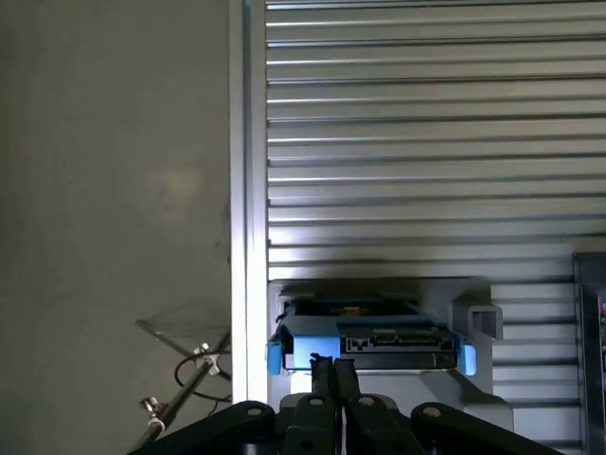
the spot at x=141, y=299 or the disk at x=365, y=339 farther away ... The spot at x=141, y=299
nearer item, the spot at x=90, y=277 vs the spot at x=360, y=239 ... The spot at x=360, y=239
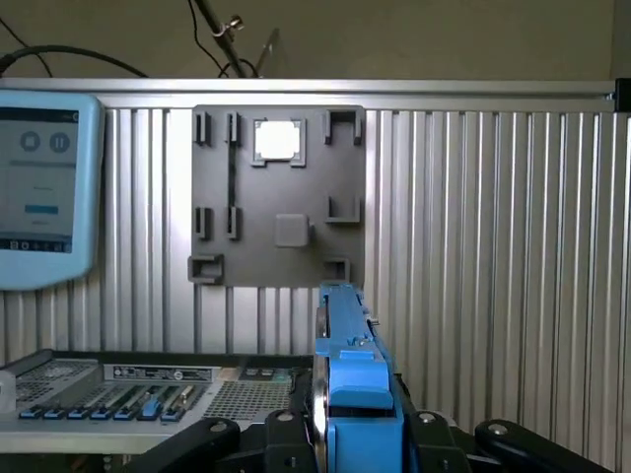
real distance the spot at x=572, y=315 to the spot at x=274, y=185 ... 395 millimetres
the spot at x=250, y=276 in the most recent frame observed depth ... 469 millimetres
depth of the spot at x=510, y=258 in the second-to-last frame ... 365 millimetres
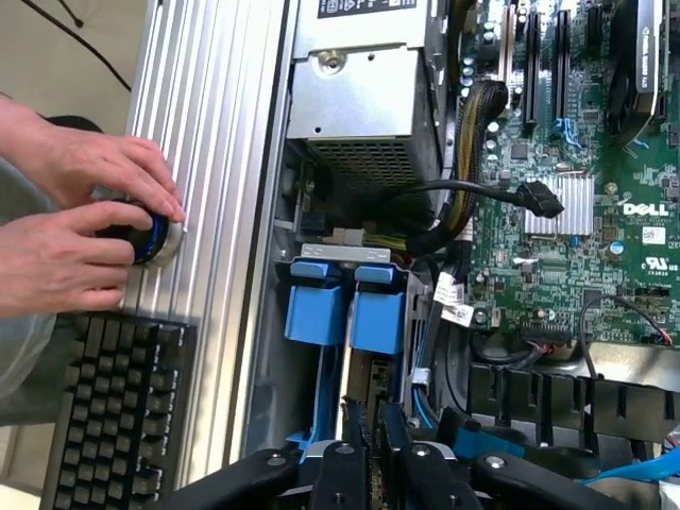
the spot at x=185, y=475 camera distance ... 381 millimetres
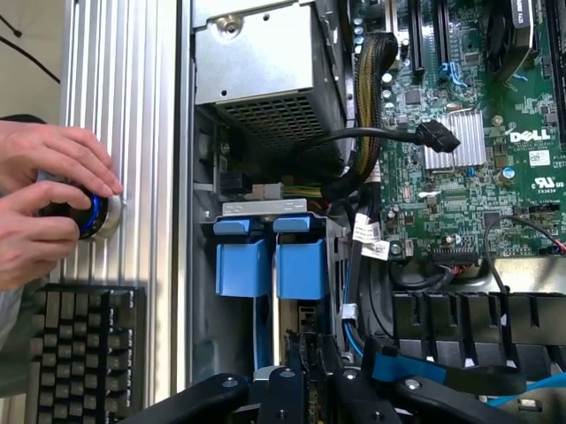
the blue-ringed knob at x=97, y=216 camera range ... 366 millimetres
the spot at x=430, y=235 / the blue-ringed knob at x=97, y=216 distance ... 327 millimetres
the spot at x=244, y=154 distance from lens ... 219 millimetres
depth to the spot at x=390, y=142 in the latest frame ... 295 millimetres
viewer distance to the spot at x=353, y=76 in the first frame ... 374 millimetres
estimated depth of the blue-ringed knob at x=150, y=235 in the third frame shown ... 394 millimetres
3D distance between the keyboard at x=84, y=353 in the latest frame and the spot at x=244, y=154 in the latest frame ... 275 millimetres
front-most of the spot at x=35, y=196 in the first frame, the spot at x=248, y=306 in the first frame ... The spot at x=248, y=306 in the first frame
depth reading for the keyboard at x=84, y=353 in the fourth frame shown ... 341 millimetres
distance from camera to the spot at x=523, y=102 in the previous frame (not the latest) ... 320 millimetres
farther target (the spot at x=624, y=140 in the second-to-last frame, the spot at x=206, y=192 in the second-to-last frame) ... The spot at x=206, y=192 in the second-to-last frame
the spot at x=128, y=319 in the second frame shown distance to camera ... 476 millimetres
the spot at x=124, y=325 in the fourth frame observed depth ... 346 millimetres
